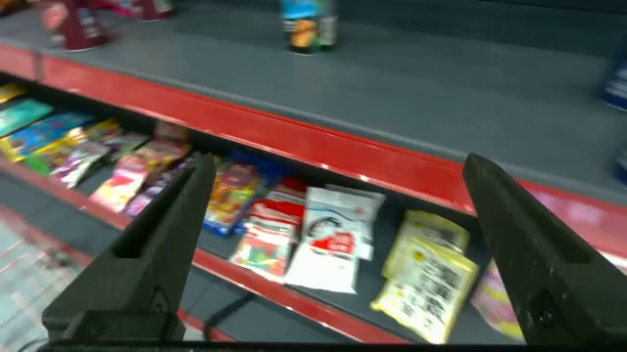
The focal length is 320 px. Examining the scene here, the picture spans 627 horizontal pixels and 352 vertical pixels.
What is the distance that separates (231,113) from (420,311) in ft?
1.598

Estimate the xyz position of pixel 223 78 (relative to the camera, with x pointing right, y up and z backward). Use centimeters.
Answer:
(-10.6, 11.5, -38.2)

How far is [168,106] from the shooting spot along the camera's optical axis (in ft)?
1.231

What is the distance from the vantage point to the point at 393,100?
345 millimetres

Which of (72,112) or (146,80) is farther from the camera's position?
(72,112)

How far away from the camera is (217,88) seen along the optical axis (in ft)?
1.182

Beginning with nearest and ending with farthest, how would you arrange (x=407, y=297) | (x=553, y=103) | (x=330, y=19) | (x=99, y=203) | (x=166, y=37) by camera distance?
(x=553, y=103), (x=330, y=19), (x=166, y=37), (x=407, y=297), (x=99, y=203)

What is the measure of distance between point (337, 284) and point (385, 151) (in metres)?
0.417

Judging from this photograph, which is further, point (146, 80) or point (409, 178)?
point (146, 80)

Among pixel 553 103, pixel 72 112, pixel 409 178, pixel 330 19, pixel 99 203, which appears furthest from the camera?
pixel 72 112

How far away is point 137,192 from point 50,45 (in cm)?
43.0

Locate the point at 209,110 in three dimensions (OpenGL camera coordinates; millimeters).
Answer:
(-115, 72, -355)

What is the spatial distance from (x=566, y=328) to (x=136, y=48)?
21.27 inches

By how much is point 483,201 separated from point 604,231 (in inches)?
8.19

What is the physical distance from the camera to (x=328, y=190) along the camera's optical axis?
2.413ft

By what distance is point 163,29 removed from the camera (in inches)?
20.61

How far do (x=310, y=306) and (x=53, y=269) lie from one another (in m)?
1.130

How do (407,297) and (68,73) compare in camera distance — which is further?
(407,297)

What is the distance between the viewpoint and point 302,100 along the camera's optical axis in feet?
1.120

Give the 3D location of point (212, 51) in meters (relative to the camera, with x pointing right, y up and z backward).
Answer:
(-0.141, 0.174, -0.450)

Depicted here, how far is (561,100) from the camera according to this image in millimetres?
348

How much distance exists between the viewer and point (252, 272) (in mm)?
657

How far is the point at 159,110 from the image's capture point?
382 mm
